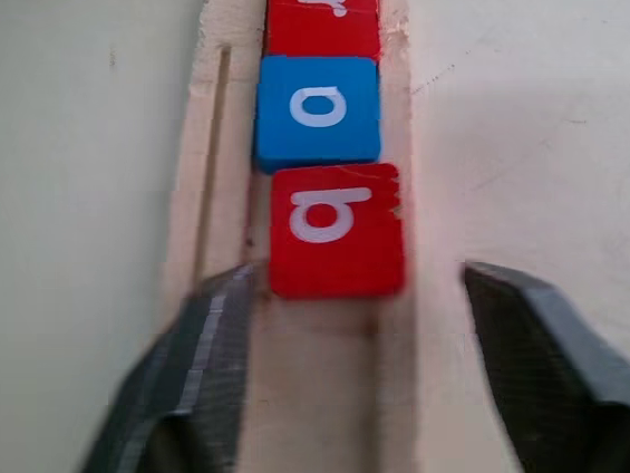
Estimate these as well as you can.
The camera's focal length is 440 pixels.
[INFO] measured depth of the spot at (170,190): 115 mm
[INFO] the spot at (388,35) rearward offset from the spot at (329,256): 25 mm
[INFO] depth reading for the spot at (210,326): 73 mm
[INFO] z offset the spot at (177,52) from the spot at (287,355): 29 mm
[INFO] the spot at (317,386) depth from viewpoint: 99 mm
[INFO] Euclidean the spot at (177,52)–the spot at (317,386): 102 mm
